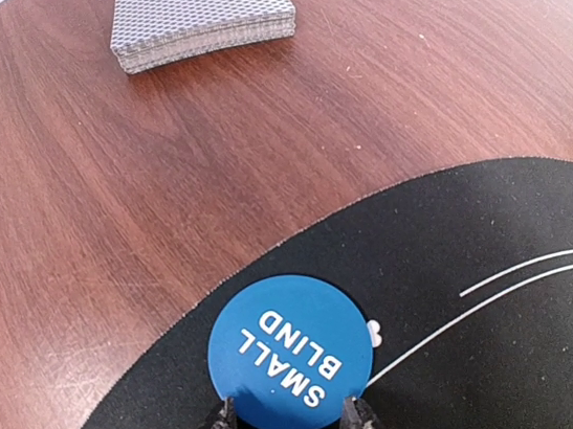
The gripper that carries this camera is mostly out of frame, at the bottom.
Is the blue disc beyond where the jaws end up after a 0.024 m advance along their pointing direction? Answer yes or no.
Answer: no
To aim at the blue disc, where should the TCP go, across and up or down? (Unit: metres) Number only. Positive means right and up.
Answer: 0.000, 0.014
